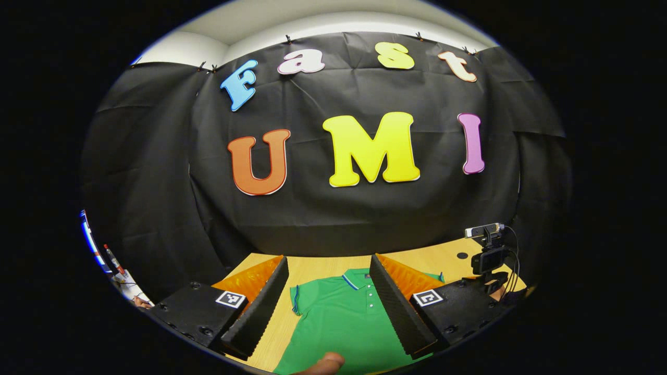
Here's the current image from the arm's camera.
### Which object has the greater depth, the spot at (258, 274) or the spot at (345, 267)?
The spot at (345, 267)

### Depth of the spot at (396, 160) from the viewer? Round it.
About 56 cm

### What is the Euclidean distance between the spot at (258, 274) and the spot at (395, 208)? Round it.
About 56 cm

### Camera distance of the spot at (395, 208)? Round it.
About 59 cm

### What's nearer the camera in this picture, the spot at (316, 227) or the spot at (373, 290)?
The spot at (373, 290)

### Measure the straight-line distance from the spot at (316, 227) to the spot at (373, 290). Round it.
About 35 cm

